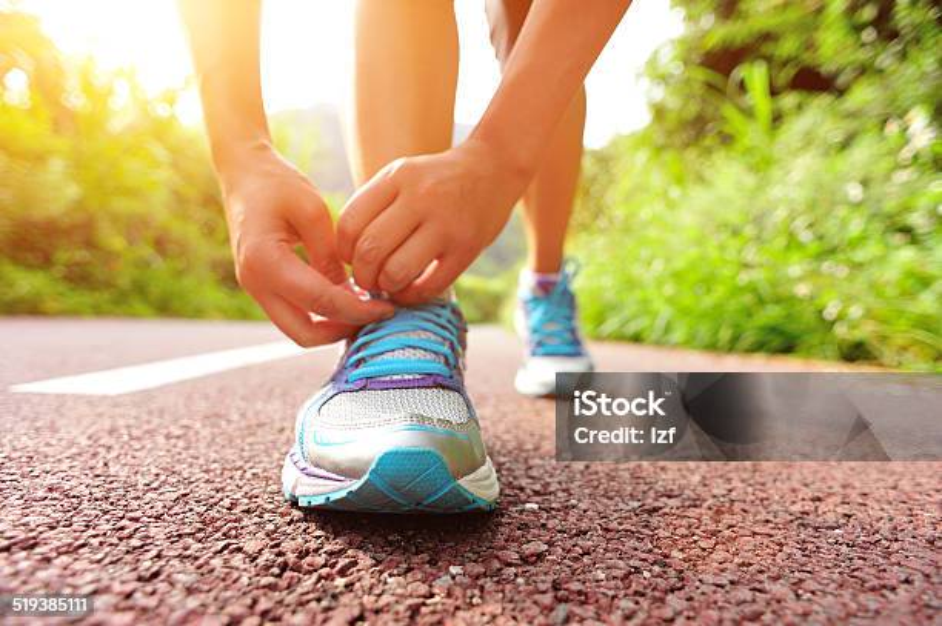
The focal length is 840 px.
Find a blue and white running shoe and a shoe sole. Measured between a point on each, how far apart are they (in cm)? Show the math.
Blue and white running shoe: pixel (394, 423), depth ≈ 40.4 cm
Shoe sole: pixel (402, 486), depth ≈ 37.6 cm
Gap across the image ≈ 2.5 cm
Depth gap = 40.4 - 37.6 = 2.8 cm
Straight-line distance = √(gap across the image² + depth gap²) = √(2.5² + 2.8²) = 3.8 cm
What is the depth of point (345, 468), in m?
0.401
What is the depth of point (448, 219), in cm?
40.7
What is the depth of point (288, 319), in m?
0.444
